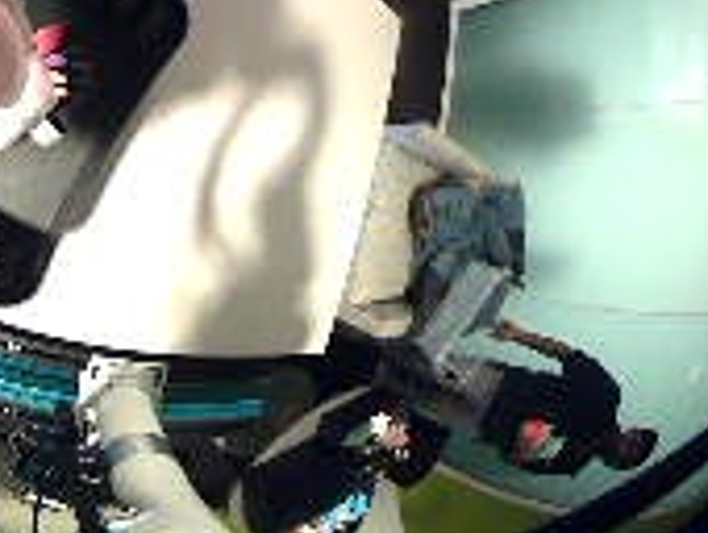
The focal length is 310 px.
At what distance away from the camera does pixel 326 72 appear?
1.669ft

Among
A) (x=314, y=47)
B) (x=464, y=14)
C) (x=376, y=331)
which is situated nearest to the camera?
(x=314, y=47)

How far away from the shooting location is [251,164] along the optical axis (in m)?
0.457

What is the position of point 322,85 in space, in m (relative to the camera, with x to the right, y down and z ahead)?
(-0.048, -0.326, 0.511)

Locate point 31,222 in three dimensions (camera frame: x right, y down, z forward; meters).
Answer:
(-0.373, -0.008, 0.256)

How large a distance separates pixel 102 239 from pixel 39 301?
0.413 ft

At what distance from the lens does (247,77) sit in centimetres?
39.9

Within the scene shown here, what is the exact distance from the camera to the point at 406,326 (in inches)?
51.80

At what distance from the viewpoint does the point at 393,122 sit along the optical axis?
1937mm

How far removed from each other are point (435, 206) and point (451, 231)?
0.577 feet

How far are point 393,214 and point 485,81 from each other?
66.26 inches

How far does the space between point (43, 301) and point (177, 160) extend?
0.272 metres

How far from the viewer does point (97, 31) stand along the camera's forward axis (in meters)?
0.218

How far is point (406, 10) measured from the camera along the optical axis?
1804 millimetres

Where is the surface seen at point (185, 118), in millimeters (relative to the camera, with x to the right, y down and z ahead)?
(-231, -190, 355)

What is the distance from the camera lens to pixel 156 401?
0.495m

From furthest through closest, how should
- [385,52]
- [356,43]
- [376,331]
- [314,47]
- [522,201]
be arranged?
[522,201], [376,331], [385,52], [356,43], [314,47]

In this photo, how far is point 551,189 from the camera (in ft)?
6.293

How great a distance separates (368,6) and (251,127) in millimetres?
425

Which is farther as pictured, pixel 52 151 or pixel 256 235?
pixel 256 235

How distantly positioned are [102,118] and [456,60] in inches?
110.55

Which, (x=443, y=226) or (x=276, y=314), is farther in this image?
(x=443, y=226)

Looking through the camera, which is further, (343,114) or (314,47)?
(343,114)
